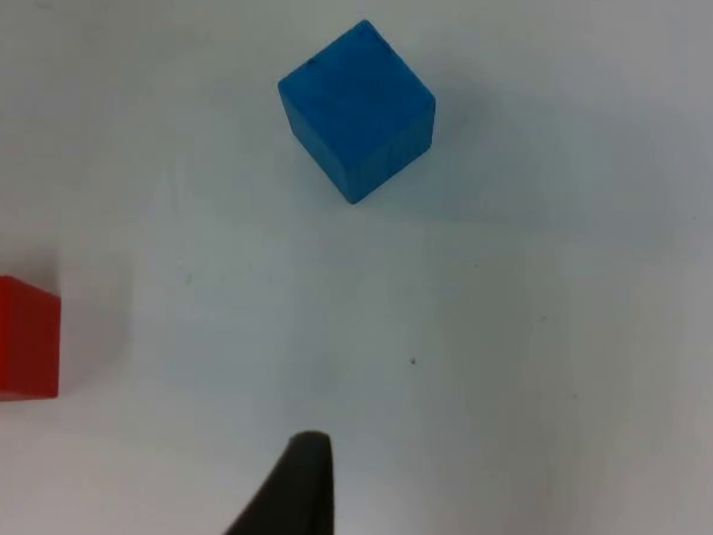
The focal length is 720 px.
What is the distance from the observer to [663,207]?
1.134 ft

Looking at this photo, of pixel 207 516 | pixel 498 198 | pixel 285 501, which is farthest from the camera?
pixel 498 198

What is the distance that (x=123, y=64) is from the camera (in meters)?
0.38

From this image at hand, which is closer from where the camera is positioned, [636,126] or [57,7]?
[636,126]

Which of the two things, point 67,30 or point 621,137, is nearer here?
point 621,137

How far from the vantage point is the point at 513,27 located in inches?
14.72

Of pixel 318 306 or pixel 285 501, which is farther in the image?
pixel 318 306

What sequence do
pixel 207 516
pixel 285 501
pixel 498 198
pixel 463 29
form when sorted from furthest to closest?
pixel 463 29
pixel 498 198
pixel 207 516
pixel 285 501

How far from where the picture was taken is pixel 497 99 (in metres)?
0.36

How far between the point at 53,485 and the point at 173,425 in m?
0.06

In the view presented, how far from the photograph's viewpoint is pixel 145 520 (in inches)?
12.54

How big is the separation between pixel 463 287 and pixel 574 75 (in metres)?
0.12

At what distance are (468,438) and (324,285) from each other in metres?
0.10

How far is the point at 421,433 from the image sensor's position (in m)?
0.32

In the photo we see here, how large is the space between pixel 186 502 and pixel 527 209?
0.21 meters

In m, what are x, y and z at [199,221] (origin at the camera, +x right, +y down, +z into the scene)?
(-0.076, -0.022, 0.354)

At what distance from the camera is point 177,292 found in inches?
13.58

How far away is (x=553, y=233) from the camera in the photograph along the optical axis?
34.5cm

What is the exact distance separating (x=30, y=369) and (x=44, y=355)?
1.5 cm

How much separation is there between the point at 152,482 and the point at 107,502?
2.1cm

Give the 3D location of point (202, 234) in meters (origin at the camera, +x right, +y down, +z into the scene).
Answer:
(-0.075, -0.016, 0.352)

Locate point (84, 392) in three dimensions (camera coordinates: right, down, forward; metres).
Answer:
(-0.125, 0.057, 0.334)

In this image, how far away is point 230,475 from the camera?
1.056ft
